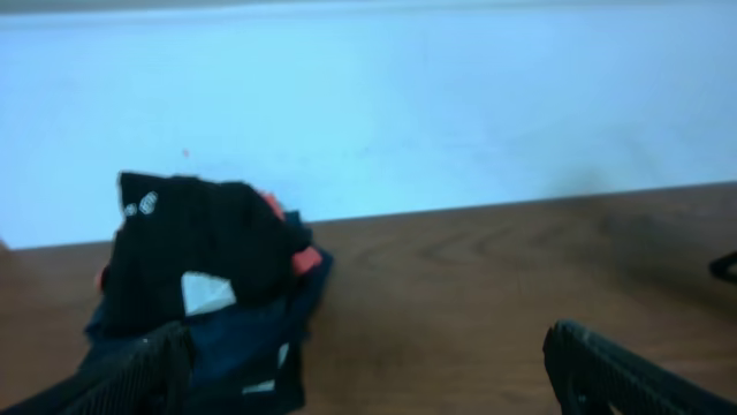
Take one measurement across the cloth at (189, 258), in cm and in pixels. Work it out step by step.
Actual size ≈ 20.3 cm
Opposite edges: (113, 253), (292, 266)
Size in pixels = sqrt((292 - 113)^2 + (266 - 253)^2) = 179 px
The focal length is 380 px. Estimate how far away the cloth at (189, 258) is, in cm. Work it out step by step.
Distance from the camera = focal length * actual size / size in pixels = 380 * 20.3 / 179 = 43.1 cm
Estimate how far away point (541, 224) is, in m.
0.686
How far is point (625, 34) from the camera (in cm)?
52.8
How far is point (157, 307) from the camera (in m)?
0.383
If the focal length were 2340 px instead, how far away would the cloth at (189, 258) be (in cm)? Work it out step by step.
Distance from the camera = focal length * actual size / size in pixels = 2340 * 20.3 / 179 = 265.4 cm
